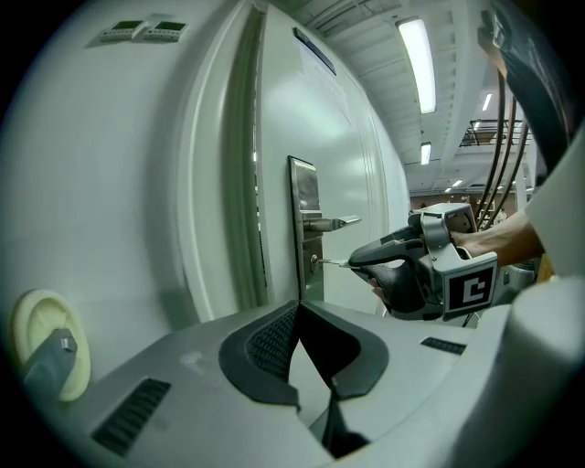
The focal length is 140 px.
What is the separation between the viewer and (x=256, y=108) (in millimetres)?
178

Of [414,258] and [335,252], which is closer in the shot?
[414,258]

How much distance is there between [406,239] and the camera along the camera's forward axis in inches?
6.63

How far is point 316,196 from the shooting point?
26.9 cm

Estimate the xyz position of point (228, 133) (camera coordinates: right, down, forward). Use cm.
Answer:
(-10.4, -15.6, 17.5)

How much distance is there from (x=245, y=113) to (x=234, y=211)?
165 mm

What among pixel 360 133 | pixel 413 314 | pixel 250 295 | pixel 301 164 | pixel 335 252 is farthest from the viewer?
pixel 360 133

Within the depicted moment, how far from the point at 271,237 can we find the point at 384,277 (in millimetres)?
177

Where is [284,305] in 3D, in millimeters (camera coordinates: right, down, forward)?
(-8, 53, 95)

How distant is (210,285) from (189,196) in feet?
0.392

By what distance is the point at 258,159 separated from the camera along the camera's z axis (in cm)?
18.7

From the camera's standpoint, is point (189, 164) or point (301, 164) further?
point (301, 164)

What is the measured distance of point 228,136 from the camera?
176mm

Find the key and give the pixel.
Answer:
[336, 262]

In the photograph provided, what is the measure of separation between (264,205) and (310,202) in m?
0.096

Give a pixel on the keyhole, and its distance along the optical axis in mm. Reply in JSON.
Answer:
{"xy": [314, 260], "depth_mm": 263}

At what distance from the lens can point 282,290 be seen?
0.218 metres

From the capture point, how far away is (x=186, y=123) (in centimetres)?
12.8

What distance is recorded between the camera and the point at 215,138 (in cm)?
16.2
